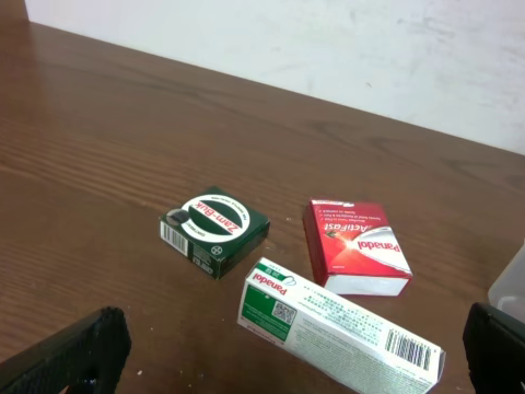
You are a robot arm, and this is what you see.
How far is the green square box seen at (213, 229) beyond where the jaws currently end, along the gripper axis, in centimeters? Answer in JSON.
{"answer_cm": 16.9}
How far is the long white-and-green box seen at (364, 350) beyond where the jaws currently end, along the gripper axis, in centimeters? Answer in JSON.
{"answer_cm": 7.1}
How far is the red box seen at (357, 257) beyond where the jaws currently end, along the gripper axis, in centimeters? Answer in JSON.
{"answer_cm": 16.1}
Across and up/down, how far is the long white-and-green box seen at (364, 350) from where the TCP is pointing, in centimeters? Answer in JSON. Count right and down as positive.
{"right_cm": 4.4, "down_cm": 9.3}
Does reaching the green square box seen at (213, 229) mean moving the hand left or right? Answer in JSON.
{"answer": "left"}
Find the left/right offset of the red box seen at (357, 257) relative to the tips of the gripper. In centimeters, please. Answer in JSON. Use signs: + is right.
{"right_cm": 5.4}
